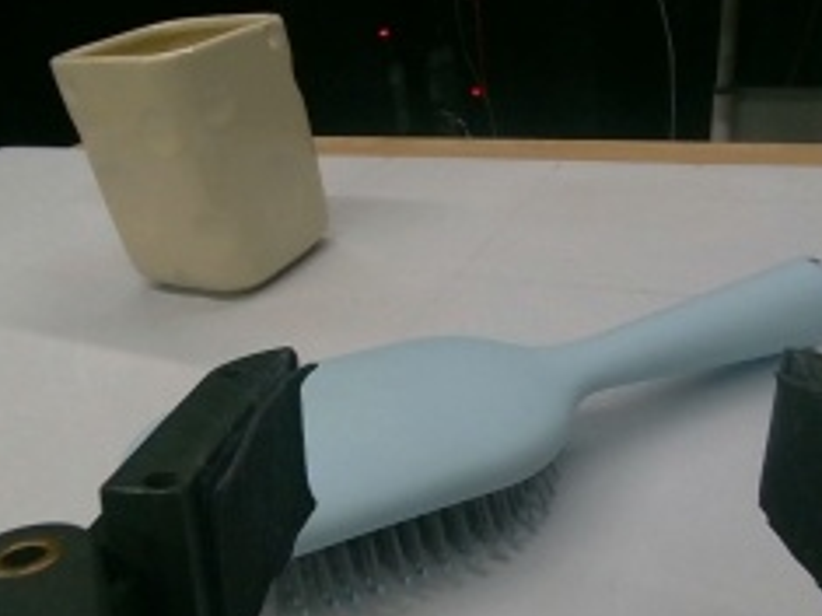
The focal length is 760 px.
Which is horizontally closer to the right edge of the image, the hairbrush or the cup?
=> the hairbrush
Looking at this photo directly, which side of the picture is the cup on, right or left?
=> left
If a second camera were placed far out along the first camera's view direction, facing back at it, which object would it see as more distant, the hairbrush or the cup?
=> the hairbrush
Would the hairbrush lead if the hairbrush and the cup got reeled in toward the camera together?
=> yes
